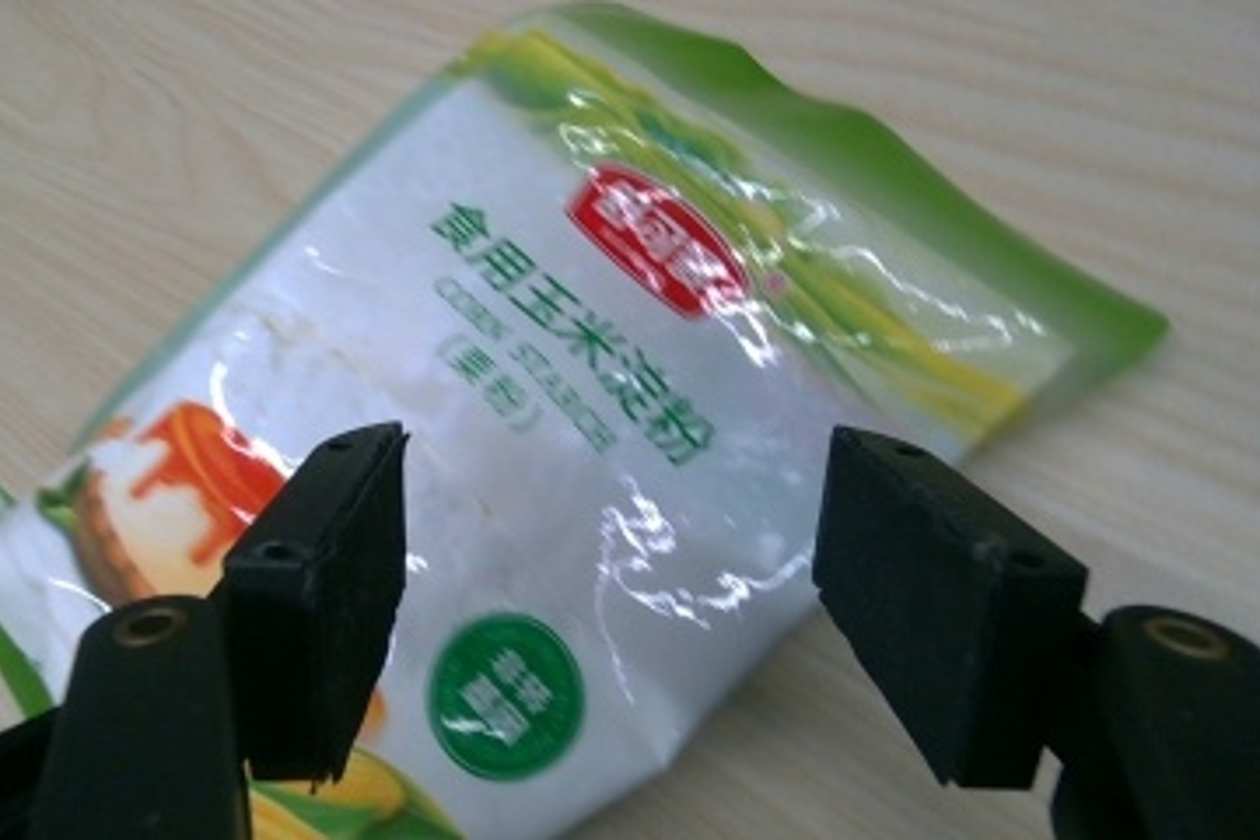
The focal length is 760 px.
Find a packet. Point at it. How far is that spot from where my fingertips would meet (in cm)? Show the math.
Where the fingertips would meet: pixel (598, 464), depth: about 11.2 cm
Packet: pixel (635, 271), depth: about 14.6 cm
Ahead = object depth - fingertip depth = 14.6 - 11.2 = 3.4 cm
Right of the fingertips: about 1.0 cm
Down from the fingertips: about -3.5 cm
Straight-line distance = sqrt(ahead^2 + right^2 + down^2) = sqrt(3.4^2 + 1.0^2 + (-3.5)^2) = 5.0 cm
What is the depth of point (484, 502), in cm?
13.4
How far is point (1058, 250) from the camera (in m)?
0.157
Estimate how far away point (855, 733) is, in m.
0.137
